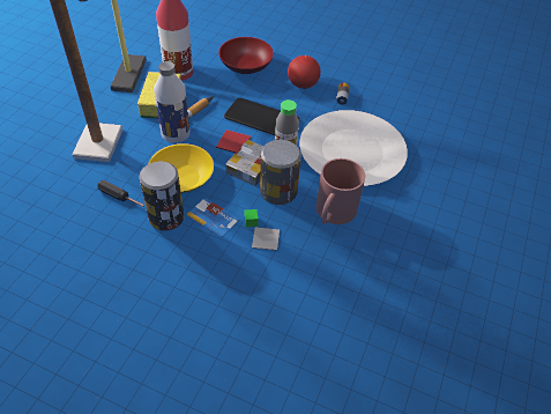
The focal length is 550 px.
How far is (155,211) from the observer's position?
0.96m

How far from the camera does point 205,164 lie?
1.10 meters

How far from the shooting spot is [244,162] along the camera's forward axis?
1.09 meters

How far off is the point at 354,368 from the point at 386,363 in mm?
53

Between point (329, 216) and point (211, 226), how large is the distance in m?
0.22

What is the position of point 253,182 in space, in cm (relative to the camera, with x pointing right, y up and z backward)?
(-4.4, 4.9, -108.1)

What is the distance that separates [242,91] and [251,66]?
0.10 meters

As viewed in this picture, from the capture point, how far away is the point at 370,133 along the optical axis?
119.3 centimetres

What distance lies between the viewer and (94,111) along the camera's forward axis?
3.525 ft

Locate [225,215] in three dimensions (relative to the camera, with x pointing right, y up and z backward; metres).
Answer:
(-0.094, -0.016, -1.037)

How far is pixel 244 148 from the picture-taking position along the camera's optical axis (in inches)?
43.99

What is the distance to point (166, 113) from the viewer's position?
109.9cm

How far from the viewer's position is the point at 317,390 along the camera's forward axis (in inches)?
32.62

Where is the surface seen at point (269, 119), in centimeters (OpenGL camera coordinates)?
(-1.3, 19.2, -120.5)

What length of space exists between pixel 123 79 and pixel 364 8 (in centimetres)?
70.6

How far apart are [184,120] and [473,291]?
64.9 centimetres

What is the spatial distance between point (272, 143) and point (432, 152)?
379mm

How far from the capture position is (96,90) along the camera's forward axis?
1.26 metres
